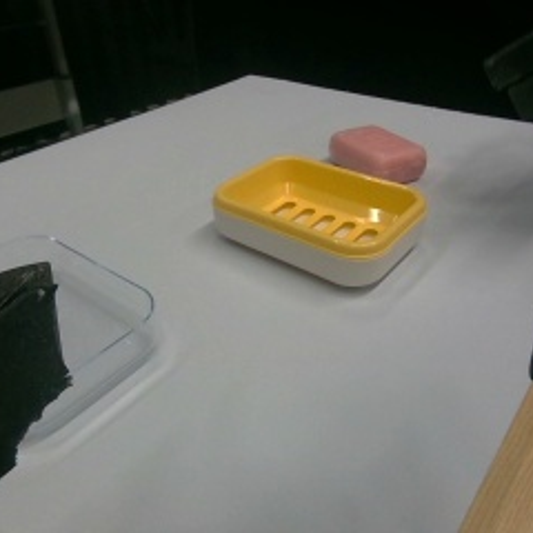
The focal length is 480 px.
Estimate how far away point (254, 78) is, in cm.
72.7
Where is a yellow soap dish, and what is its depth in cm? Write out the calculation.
Pixel: (332, 218)
Endpoints: (218, 190), (412, 246)
Size in the image = √((412 − 218)² + (246 − 190)²) = 202 px
Physical size ≈ 13.6 cm
Distance = focal length × physical size / size in the image = 480 × 13.6 / 202 = 32.3 cm
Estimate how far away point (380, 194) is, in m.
0.339
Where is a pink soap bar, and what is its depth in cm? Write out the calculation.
Pixel: (369, 149)
Endpoints: (331, 138), (425, 166)
Size in the image = √((425 − 331)² + (166 − 138)²) = 98 px
Physical size ≈ 8.5 cm
Distance = focal length × physical size / size in the image = 480 × 8.5 / 98 = 41.6 cm
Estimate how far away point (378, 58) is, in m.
1.141
